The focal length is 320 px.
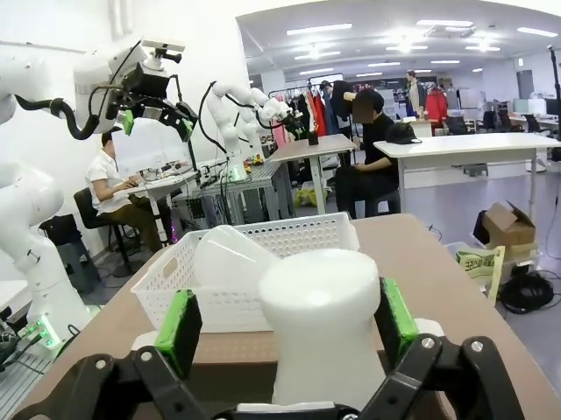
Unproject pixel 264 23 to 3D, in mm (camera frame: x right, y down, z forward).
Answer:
(-247, -2784, 3940)

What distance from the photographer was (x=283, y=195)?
2714 millimetres

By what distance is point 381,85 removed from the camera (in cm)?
549.6

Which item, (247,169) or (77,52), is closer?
(247,169)

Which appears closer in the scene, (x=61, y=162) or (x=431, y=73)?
(x=61, y=162)

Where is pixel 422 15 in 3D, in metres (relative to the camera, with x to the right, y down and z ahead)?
(2.175, -3.131, 3.845)

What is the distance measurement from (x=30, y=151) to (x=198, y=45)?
91.10 inches

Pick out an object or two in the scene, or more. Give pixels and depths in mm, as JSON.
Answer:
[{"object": "upright flask", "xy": [320, 349], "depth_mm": 120}]

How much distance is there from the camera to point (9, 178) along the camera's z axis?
0.547m

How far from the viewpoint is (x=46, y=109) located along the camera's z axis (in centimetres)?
54.2

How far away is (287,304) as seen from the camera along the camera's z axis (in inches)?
4.71

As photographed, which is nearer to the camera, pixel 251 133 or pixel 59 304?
pixel 59 304

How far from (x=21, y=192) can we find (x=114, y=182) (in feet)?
6.947

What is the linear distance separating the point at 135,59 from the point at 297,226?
399 mm

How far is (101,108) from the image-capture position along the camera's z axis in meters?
0.485

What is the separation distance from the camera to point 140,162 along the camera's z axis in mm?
2306

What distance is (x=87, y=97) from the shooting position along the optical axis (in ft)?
1.657

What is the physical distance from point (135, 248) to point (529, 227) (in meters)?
3.600
